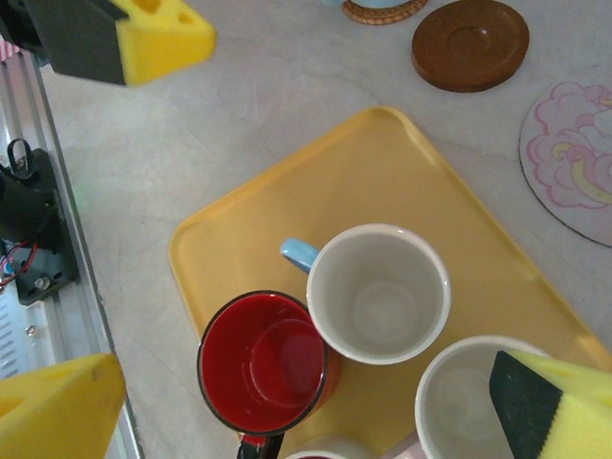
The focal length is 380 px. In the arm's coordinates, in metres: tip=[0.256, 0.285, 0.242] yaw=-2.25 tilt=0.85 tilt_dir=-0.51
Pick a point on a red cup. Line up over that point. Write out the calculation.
Red cup: at (269, 370)
Where the gripper would land: (361, 377)
Offset right in the picture ≈ -0.076 m
Offset up in the picture ≈ 0.007 m
Picture right, in the arm's axes = (cos(yaw), sin(yaw)) = (cos(-2.25), sin(-2.25)) = (-0.628, -0.778)
Picture up, in the arm's axes = (-sin(yaw), cos(yaw)) = (0.778, -0.628)
Move = offset right · picture right + offset up · picture up = -0.076 · (-0.628, -0.778) + 0.007 · (0.778, -0.628) = (0.053, 0.055) m
Goal = tip + move = (0.256, 0.285) + (0.053, 0.055) = (0.309, 0.340) m
Length of the move = √(0.053² + 0.055²) = 0.076 m
Lined up to begin with (within 0.02 m)? 0.076 ≥ 0.02, so no
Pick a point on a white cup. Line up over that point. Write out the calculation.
White cup: at (328, 444)
Where the gripper would land: (361, 377)
Offset right in the picture ≈ -0.021 m
Offset up in the picture ≈ -0.040 m
Picture right, in the arm's axes = (cos(yaw), sin(yaw)) = (cos(-2.25), sin(-2.25)) = (-0.628, -0.778)
Picture up, in the arm's axes = (-sin(yaw), cos(yaw)) = (0.778, -0.628)
Move = offset right · picture right + offset up · picture up = -0.021 · (-0.628, -0.778) + (-0.040) · (0.778, -0.628) = (-0.018, 0.041) m
Goal = tip + move = (0.256, 0.285) + (-0.018, 0.041) = (0.238, 0.326) m
Length of the move = √((-0.018)² + 0.041²) = 0.045 m
Lined up to begin with (within 0.02 m)? 0.045 ≥ 0.02, so no
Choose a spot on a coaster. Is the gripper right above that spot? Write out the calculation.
Coaster: at (566, 134)
Where the gripper would land: (361, 377)
Offset right in the picture ≈ 0.192 m
Offset up in the picture ≈ 0.195 m
Picture right, in the arm's axes = (cos(yaw), sin(yaw)) = (cos(-2.25), sin(-2.25)) = (-0.628, -0.778)
Picture up, in the arm's axes = (-sin(yaw), cos(yaw)) = (0.778, -0.628)
Move = offset right · picture right + offset up · picture up = 0.192 · (-0.628, -0.778) + 0.195 · (0.778, -0.628) = (0.031, -0.272) m
Goal = tip + move = (0.256, 0.285) + (0.031, -0.272) = (0.287, 0.013) m
Length of the move = √(0.031² + (-0.272)²) = 0.274 m
Lined up (within 0.02 m)? 0.274 ≥ 0.02, so no
